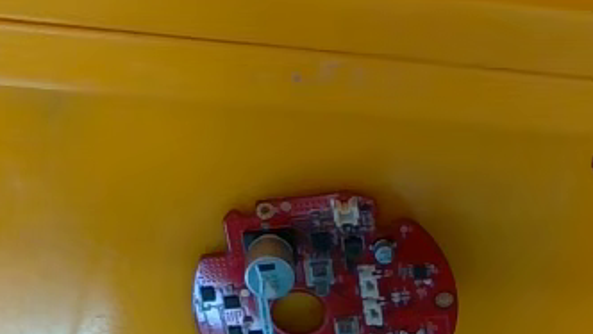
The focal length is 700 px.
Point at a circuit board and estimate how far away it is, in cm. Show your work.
Position in the image: (381, 306)
Opposite edges: (193, 302), (456, 302)
Size in the image = 456 - 193 = 263 px
Real size ≈ 9.1 cm
Distance from the camera = focal length × real size / size in the image = 700 × 9.1 / 263 = 24.2 cm
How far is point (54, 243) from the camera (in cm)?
24.4
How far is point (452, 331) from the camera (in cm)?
24.4
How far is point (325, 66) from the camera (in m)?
0.161
